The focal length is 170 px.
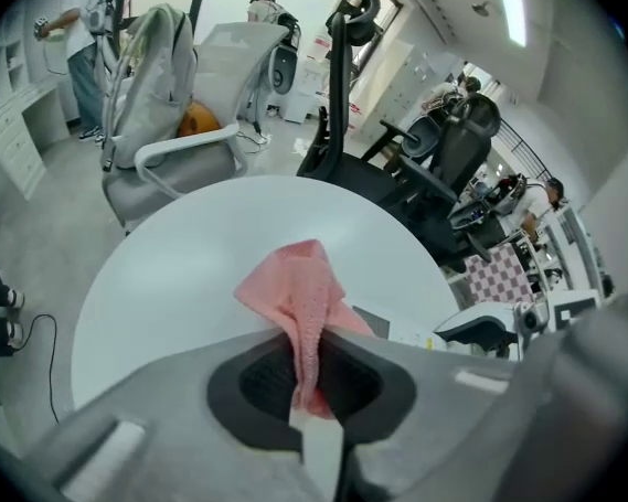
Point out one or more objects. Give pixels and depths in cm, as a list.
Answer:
- pink cloth (298, 288): 10.0 cm

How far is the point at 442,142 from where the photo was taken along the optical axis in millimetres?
751

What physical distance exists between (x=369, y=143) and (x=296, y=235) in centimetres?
324.8

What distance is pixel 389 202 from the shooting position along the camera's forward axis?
556 mm

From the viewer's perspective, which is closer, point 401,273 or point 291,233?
point 291,233

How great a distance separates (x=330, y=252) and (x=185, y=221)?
0.156 m

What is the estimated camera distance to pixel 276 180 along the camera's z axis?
0.690 feet

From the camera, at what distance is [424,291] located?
233 mm

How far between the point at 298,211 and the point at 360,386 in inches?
7.15

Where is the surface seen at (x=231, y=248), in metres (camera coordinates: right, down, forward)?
(-0.076, -0.002, 0.143)

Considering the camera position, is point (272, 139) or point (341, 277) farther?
point (272, 139)

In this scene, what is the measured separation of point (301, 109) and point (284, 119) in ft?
0.994

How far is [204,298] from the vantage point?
0.377 feet

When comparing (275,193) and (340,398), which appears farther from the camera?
(275,193)

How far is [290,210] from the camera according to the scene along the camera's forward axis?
19.7cm

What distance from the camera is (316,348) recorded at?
0.307 ft

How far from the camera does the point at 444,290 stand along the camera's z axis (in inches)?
10.14

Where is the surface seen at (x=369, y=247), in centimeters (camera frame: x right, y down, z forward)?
(7.7, -0.4, 22.7)
